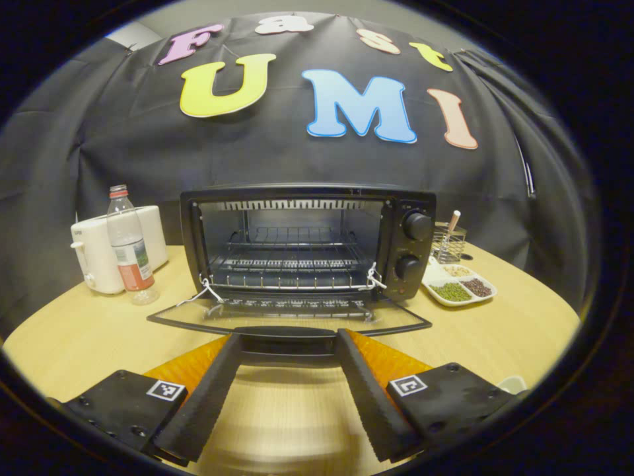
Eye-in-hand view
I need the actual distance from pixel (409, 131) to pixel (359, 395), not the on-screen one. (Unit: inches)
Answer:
28.0 in
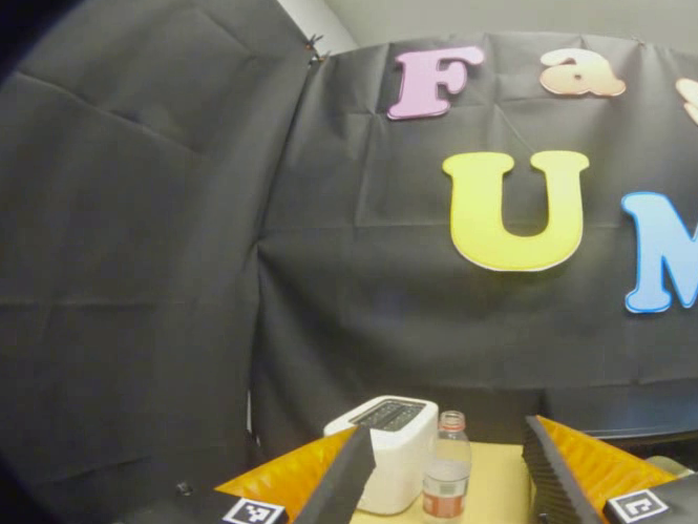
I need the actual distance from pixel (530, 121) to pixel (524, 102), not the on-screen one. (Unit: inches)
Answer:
3.3 in
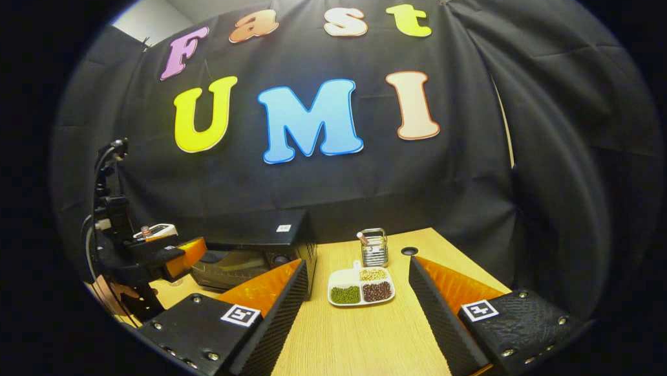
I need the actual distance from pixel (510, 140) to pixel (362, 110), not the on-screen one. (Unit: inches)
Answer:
26.8 in
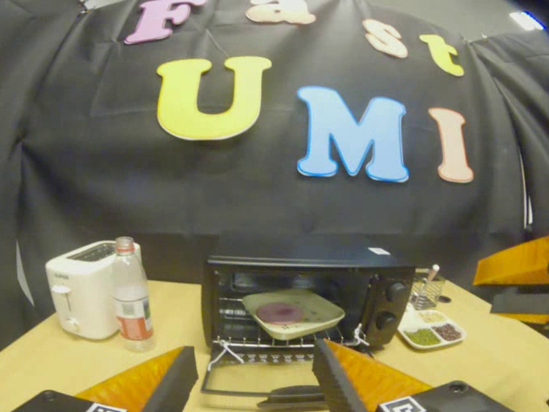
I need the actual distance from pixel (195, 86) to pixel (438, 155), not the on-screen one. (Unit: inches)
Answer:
31.6 in
